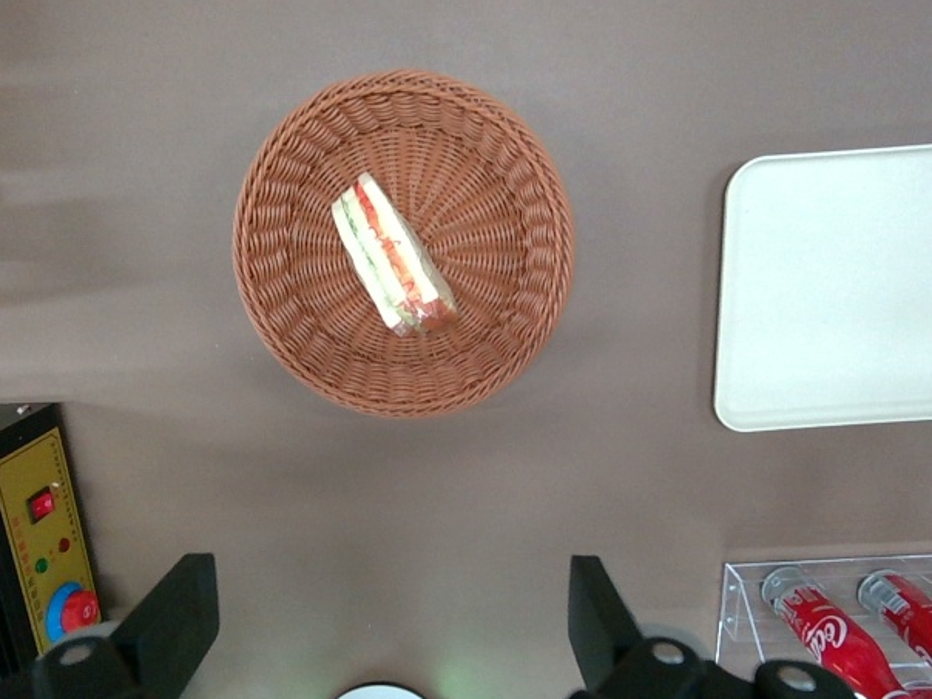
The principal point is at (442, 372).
(1) Give the sandwich's location relative to the fingertip point as (x, y, z) in mm; axes follow the camera with x right, y up, z backward.
Solution: (-27, 143, -306)
